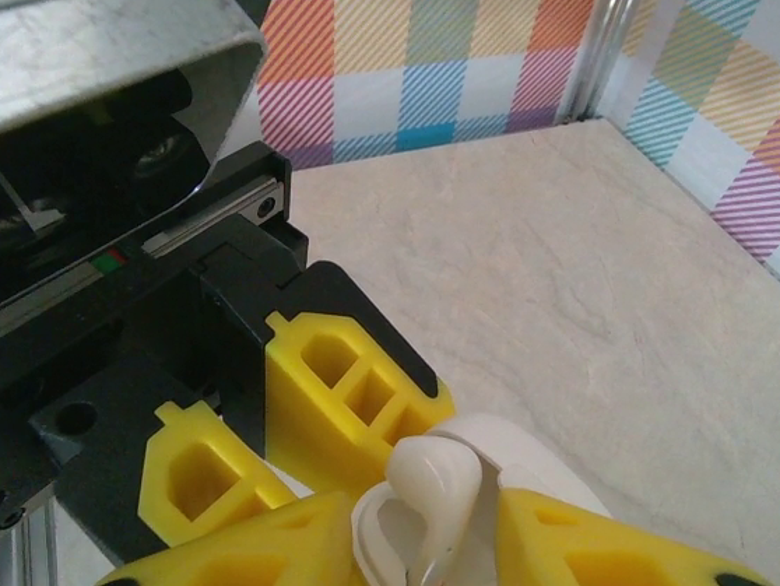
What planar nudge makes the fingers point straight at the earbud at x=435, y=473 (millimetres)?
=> right: 2 mm, up: 10 mm
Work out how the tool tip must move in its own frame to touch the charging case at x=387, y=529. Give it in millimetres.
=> left: 6 mm, down: 6 mm, forward: 3 mm
